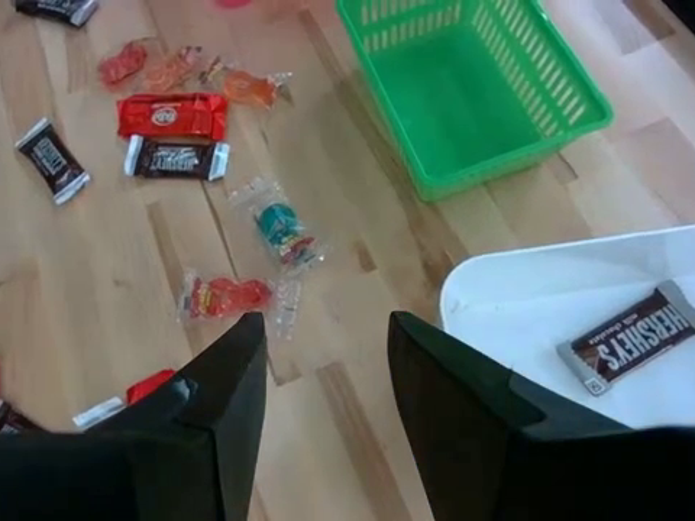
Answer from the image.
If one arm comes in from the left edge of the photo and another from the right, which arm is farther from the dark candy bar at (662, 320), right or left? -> Left.
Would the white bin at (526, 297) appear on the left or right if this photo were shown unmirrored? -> Right.
